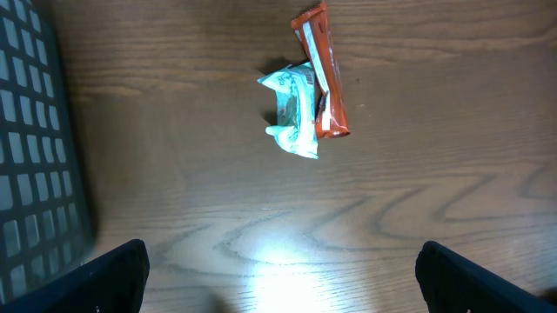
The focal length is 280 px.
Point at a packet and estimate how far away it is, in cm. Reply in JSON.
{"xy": [291, 81], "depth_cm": 33.6}
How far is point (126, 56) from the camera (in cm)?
36.3
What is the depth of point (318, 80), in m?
0.364
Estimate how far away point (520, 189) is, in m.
0.415
